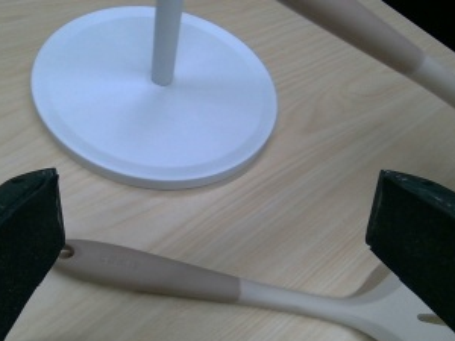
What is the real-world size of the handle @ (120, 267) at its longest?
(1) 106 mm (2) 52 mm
1
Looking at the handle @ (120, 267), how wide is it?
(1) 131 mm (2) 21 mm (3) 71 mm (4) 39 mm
2
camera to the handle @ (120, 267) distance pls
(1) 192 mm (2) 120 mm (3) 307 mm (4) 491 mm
1
